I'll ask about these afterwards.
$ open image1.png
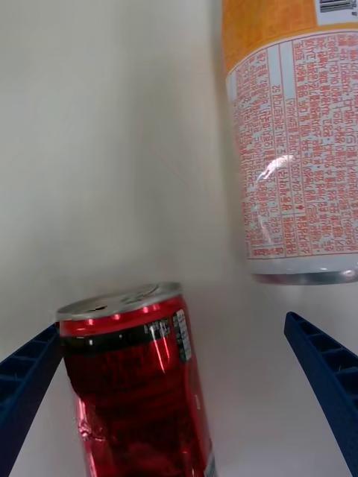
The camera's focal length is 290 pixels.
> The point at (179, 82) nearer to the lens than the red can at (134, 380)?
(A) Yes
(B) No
(B) No
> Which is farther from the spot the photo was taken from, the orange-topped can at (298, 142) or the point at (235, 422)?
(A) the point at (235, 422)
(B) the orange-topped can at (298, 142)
(A) the point at (235, 422)
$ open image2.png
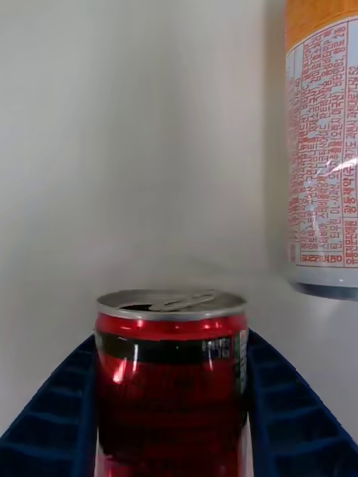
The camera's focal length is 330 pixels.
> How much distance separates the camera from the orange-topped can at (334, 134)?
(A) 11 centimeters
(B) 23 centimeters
(A) 11 centimeters
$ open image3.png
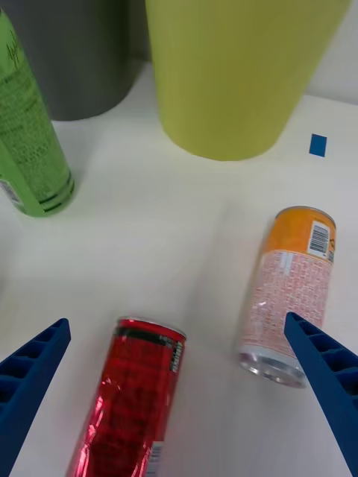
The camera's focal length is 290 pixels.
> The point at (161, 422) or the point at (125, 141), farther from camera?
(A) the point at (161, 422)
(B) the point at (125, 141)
(B) the point at (125, 141)
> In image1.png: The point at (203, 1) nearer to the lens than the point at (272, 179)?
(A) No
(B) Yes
(A) No
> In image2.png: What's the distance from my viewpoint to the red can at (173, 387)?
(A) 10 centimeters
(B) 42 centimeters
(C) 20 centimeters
(A) 10 centimeters
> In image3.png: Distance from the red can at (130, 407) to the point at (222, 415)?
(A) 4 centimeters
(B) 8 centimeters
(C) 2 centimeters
(B) 8 centimeters
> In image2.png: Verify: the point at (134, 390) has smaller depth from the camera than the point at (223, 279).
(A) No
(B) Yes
(B) Yes
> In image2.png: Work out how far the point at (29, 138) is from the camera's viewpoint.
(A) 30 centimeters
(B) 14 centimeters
(B) 14 centimeters
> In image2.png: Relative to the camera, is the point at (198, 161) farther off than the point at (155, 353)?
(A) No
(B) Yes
(B) Yes
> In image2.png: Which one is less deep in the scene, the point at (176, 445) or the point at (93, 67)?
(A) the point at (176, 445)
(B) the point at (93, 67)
(A) the point at (176, 445)
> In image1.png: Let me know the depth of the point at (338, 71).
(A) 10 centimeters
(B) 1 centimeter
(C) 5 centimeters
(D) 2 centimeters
(A) 10 centimeters
